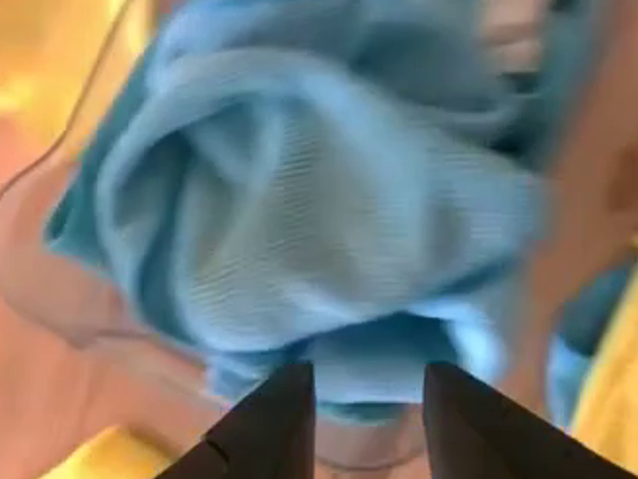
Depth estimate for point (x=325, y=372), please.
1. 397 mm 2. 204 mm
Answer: 2
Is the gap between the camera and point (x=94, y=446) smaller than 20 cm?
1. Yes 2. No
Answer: 2
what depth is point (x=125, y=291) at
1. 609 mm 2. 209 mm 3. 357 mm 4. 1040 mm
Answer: 2
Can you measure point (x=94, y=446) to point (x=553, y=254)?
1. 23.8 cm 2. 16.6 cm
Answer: 1
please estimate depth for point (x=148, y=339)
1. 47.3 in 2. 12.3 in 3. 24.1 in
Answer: 2
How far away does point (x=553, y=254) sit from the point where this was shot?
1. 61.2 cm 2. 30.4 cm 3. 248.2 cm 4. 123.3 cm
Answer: 2
